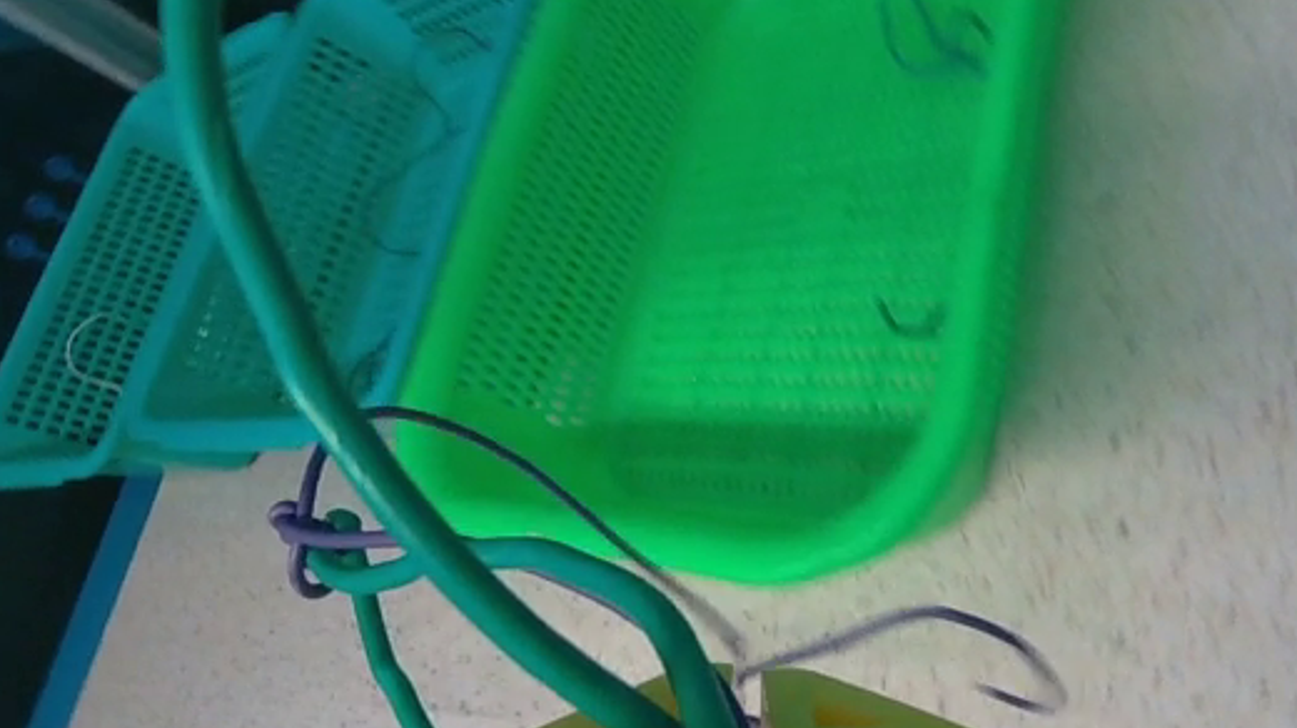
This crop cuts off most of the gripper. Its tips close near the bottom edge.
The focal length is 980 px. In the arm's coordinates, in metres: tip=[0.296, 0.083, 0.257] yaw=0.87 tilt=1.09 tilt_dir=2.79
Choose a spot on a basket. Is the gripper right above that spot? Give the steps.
Basket: pixel (727, 285)
Going straight down, the gripper lands at: (754, 714)
Offset right in the image ≈ -0.169 m
Offset up in the image ≈ 0.244 m
Image right, in the arm's axes = (cos(yaw), sin(yaw)) = (cos(0.87), sin(0.87)) = (0.645, 0.764)
Image up, in the arm's axes = (-sin(yaw), cos(yaw)) = (-0.764, 0.645)
Move = offset right × image right + offset up × image up = -0.169 × (0.645, 0.764) + 0.244 × (-0.764, 0.645) = (-0.295, 0.028) m
New position = tip + move = (0.296, 0.083) + (-0.295, 0.028) = (0.001, 0.111) m
Length of the move = √((-0.295)² + 0.028²) = 0.296 m
Lined up (within 0.02 m)? 0.296 ≥ 0.02, so no
